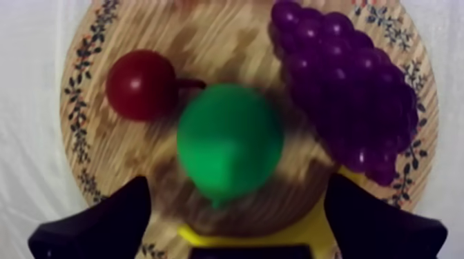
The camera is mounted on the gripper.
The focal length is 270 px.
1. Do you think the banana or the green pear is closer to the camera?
green pear
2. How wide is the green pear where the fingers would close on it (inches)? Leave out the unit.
2.5
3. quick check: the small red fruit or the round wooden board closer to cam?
small red fruit
